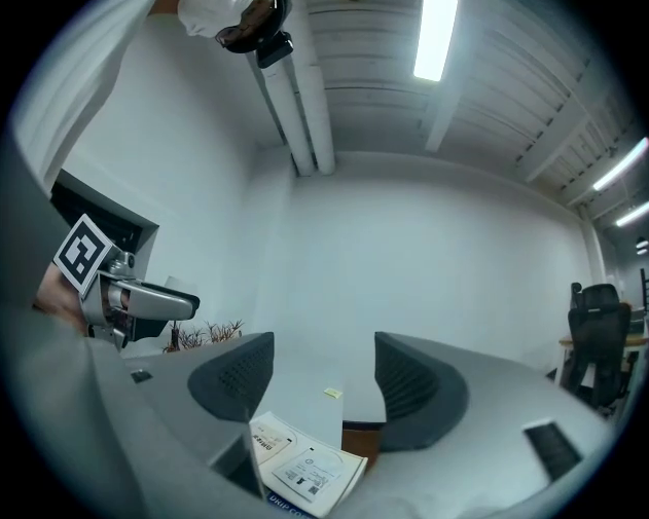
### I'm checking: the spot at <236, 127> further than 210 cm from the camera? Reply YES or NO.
NO

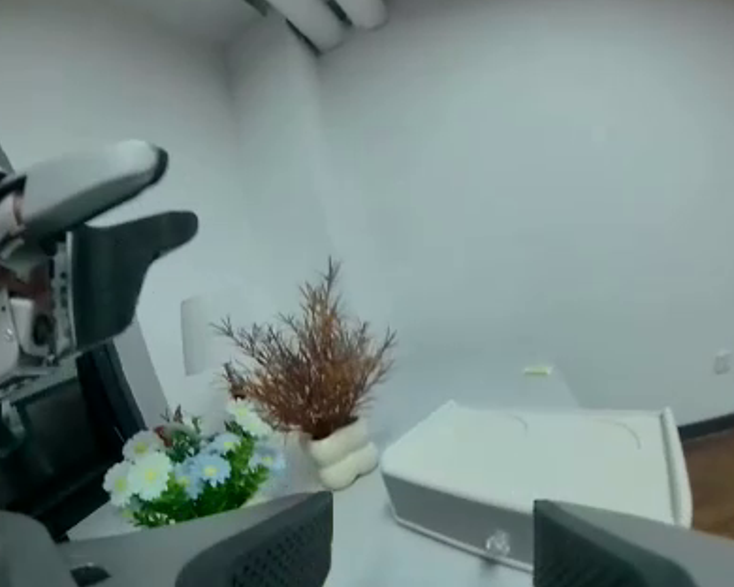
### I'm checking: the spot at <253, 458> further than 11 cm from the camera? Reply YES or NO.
YES

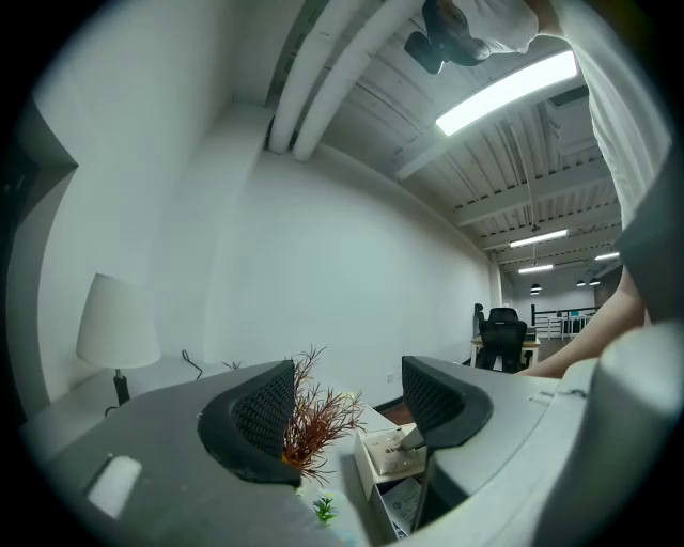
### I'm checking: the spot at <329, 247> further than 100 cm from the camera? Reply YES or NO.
YES

